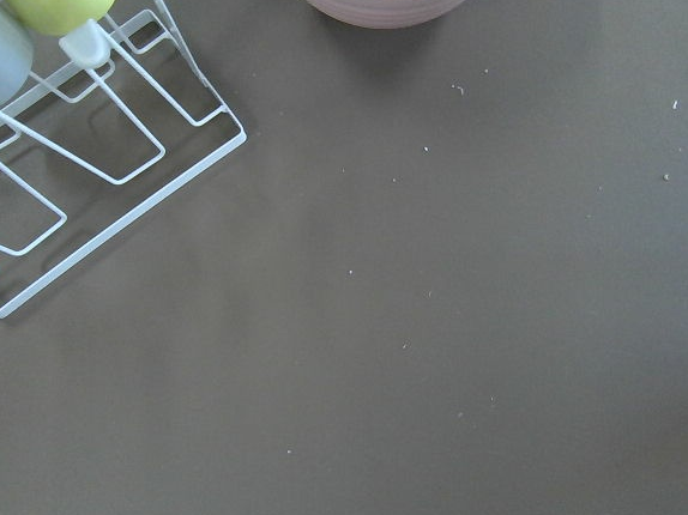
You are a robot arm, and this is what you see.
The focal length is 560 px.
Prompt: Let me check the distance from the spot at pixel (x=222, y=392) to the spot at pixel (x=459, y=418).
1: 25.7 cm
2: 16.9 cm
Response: 2: 16.9 cm

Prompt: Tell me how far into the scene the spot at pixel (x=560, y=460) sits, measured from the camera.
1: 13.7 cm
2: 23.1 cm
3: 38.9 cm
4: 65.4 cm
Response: 3: 38.9 cm

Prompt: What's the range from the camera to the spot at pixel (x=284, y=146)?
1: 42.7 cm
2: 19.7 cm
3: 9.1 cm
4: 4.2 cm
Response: 1: 42.7 cm

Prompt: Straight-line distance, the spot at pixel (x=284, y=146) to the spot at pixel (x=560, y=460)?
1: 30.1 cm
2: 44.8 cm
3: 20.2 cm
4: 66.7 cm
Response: 1: 30.1 cm

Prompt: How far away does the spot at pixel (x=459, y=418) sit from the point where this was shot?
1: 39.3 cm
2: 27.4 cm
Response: 1: 39.3 cm

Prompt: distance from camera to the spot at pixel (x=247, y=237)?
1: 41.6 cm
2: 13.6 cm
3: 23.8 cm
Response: 1: 41.6 cm

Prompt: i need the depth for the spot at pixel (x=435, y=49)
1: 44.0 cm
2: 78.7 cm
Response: 1: 44.0 cm

